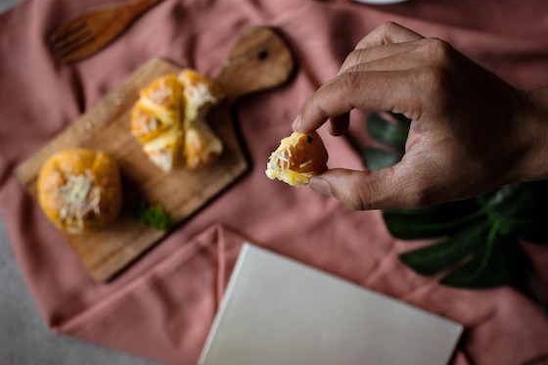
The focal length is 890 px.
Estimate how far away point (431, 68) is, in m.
0.587
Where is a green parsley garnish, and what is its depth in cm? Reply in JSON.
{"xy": [153, 215], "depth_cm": 80.4}
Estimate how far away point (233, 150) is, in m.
0.811
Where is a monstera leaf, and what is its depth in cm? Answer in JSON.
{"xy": [470, 221], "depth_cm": 79.2}
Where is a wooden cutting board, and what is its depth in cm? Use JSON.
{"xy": [145, 177], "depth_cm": 81.7}
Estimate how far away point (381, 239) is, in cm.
81.4
